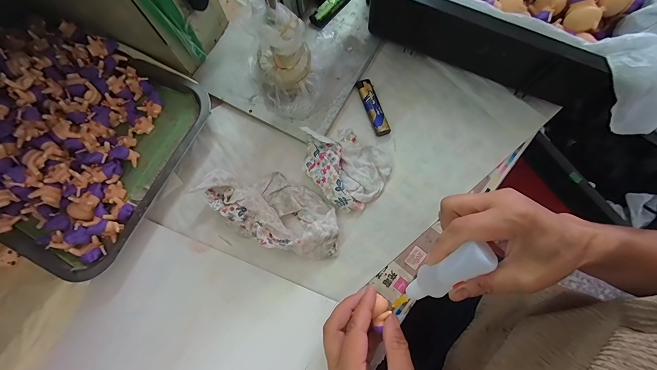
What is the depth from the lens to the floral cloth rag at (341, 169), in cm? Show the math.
Edges: (303, 167), (392, 167)
Actual size parallel to the image plane ≈ 10.7 cm
Size in the image = 392 − 303 = 89 px
Focal length ≈ 290 px
Distance = focal length × actual size / size in the image = 290 × 10.7 / 89 = 34.9 cm
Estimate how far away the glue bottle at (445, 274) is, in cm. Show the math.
Edges: (392, 306), (495, 254)
Actual size parallel to the image plane ≈ 10.1 cm
Size in the image = √((495 − 392)² + (306 − 254)²) = 115 px
Distance = focal length × actual size / size in the image = 290 × 10.1 / 115 = 25.5 cm
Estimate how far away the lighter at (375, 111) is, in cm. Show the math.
Edges: (361, 80), (385, 135)
Actual size parallel to the image plane ≈ 7.7 cm
Size in the image = √((385 − 361)² + (135 − 80)²) = 60 px
Distance = focal length × actual size / size in the image = 290 × 7.7 / 60 = 37.2 cm
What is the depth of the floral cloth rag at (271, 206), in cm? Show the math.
Edges: (201, 180), (337, 250)
Actual size parallel to the image plane ≈ 17.4 cm
Size in the image = √((337 − 201)² + (250 − 180)²) = 153 px
Distance = focal length × actual size / size in the image = 290 × 17.4 / 153 = 33.0 cm
